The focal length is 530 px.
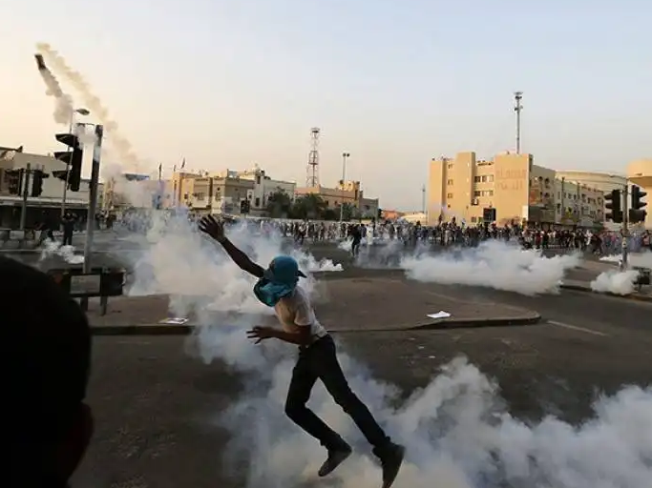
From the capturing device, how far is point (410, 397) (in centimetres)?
531

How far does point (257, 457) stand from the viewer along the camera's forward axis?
154 inches

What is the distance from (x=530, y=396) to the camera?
5.48 meters

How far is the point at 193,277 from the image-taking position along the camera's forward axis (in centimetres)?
1220

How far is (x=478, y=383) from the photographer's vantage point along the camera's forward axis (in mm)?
5699

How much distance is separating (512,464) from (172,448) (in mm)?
2527

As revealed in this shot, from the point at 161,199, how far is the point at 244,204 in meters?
11.5

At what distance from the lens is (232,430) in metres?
4.48

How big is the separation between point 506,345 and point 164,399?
5126 millimetres

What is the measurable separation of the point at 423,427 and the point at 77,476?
257cm

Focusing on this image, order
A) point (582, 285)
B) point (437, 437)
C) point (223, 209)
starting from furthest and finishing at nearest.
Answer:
point (223, 209), point (582, 285), point (437, 437)

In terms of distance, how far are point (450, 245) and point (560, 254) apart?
770 centimetres

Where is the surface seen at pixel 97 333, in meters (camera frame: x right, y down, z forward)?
(-3.36, 1.32, 8.00)

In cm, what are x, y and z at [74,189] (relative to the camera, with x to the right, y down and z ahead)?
(-530, -116, 1145)

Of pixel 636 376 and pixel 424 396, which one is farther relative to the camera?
pixel 636 376

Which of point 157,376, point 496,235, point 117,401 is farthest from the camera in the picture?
point 496,235

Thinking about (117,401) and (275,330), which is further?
(117,401)

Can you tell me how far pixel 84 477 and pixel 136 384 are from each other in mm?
2202

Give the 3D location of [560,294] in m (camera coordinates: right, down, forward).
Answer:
(6.61, 1.44, 14.71)

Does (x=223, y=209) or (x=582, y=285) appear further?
(x=223, y=209)

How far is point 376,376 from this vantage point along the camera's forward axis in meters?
6.07

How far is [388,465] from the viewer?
3.41 m

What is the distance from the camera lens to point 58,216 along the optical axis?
47466 millimetres
